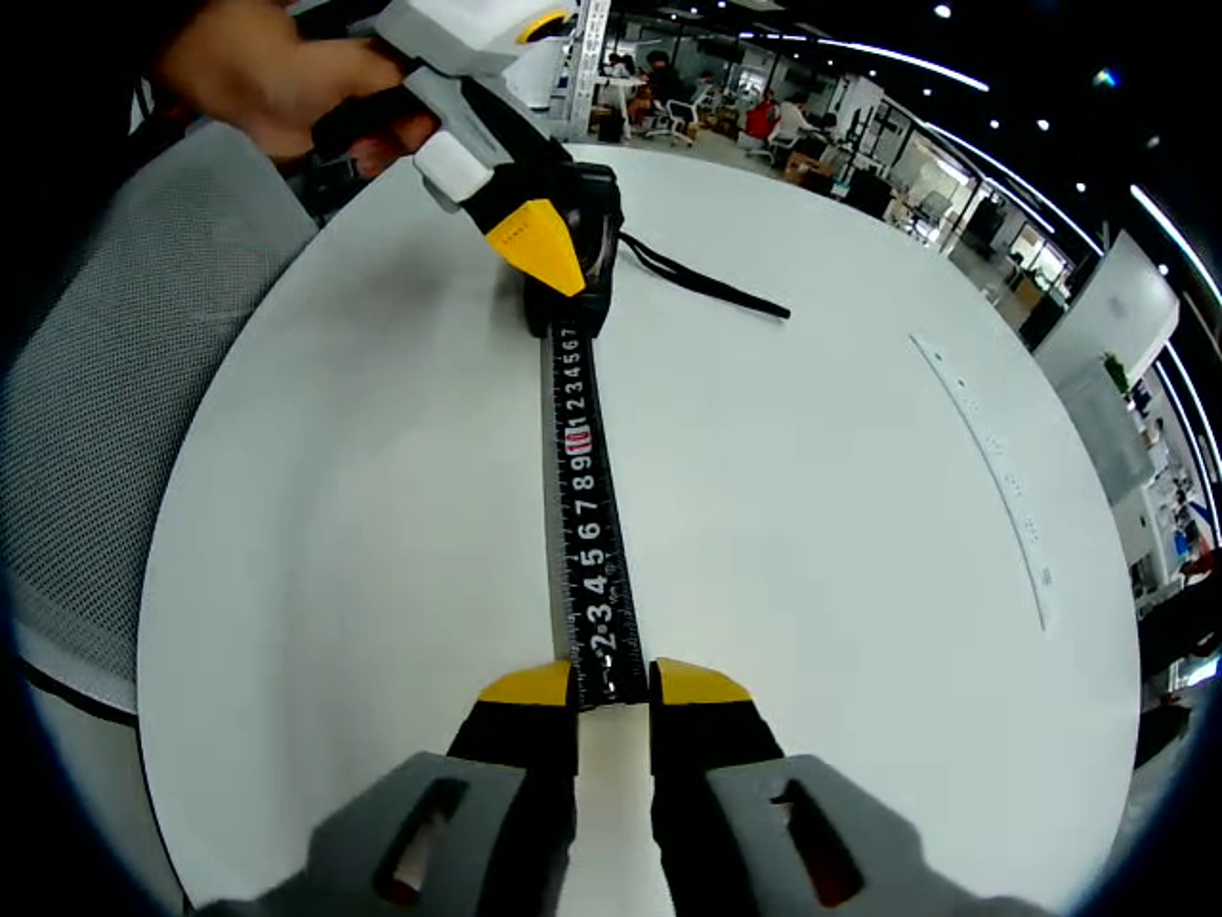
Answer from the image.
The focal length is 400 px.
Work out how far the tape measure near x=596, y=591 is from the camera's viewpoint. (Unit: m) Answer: approximately 0.130 meters
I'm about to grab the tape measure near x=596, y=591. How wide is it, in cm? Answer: approximately 2.1 centimeters
